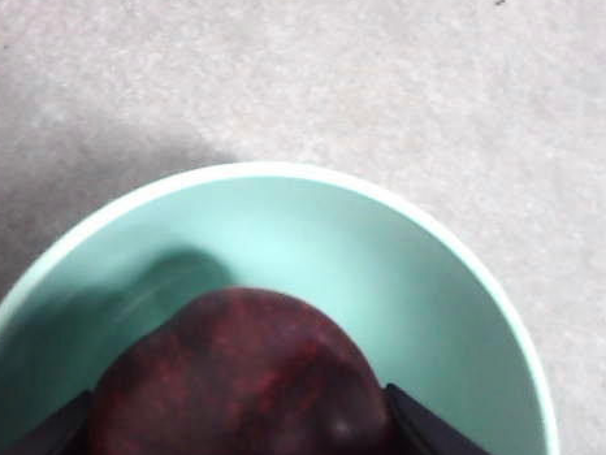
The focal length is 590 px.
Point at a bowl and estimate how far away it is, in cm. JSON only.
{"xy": [317, 235], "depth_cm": 14.7}
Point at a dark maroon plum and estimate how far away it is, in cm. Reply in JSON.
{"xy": [239, 425], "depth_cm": 8.8}
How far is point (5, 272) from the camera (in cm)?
16.2
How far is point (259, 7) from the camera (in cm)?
18.8
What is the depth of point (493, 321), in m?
0.129
